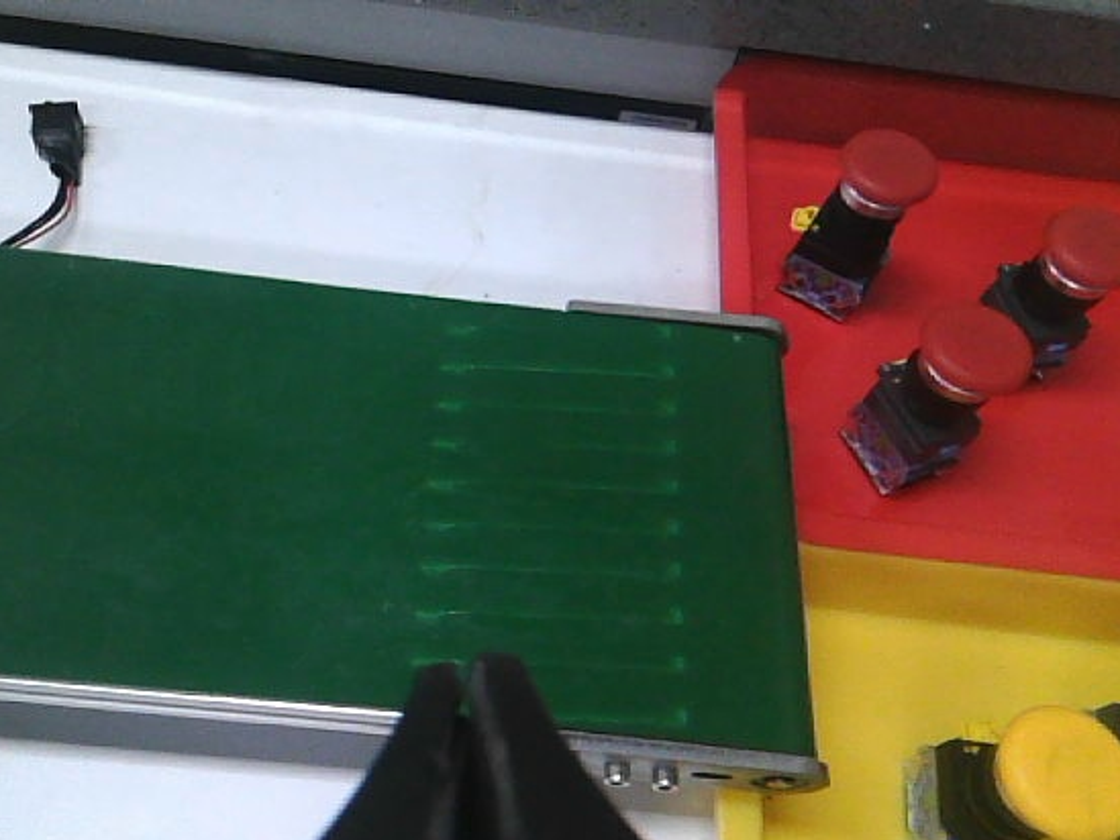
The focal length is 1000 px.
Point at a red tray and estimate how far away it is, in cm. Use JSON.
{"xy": [1031, 500], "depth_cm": 40.5}
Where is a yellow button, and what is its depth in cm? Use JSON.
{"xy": [1057, 765], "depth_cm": 28.1}
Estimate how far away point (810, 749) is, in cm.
28.5
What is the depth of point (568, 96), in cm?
50.3
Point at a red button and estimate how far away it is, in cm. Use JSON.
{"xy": [890, 168], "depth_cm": 38.5}
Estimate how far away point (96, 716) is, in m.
0.29
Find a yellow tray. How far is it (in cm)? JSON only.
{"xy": [931, 651], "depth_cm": 37.2}
